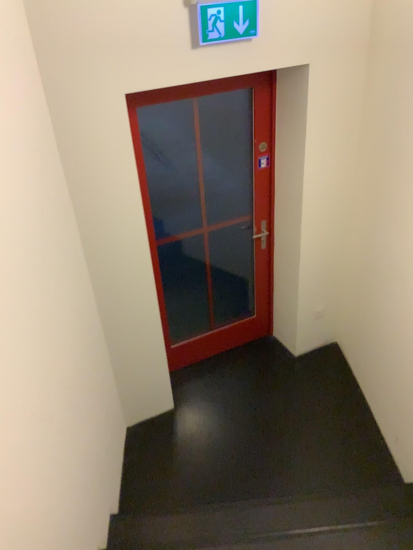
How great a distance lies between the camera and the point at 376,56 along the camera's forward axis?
7.94ft

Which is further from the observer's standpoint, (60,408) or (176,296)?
(176,296)

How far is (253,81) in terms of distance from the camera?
2684mm

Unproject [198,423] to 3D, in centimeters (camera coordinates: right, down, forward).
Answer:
(-5, 104, 312)

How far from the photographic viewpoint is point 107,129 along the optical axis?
216 cm

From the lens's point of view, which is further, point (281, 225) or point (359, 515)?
point (281, 225)

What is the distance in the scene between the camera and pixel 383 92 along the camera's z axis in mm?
2387

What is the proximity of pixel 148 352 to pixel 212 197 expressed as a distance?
1693 millimetres

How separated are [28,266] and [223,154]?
270 cm

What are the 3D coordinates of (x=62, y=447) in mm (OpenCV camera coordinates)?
(-543, 675, 1751)

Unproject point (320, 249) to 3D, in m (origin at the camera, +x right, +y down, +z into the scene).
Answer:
(0.80, -0.14, 3.20)

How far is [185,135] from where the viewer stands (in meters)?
4.17

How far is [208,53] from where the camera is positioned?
2191 millimetres

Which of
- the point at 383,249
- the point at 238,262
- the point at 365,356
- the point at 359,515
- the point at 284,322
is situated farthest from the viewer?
the point at 238,262

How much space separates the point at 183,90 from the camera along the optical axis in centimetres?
235

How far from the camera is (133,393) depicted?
3.00 m

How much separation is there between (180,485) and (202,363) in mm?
1040

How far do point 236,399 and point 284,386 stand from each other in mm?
363

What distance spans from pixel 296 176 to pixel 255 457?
5.82 feet

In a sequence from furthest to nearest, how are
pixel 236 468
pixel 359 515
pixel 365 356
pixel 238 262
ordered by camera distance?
1. pixel 238 262
2. pixel 365 356
3. pixel 236 468
4. pixel 359 515

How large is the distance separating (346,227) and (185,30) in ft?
5.58

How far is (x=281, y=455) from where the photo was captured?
2.86 metres

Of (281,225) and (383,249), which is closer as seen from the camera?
(383,249)
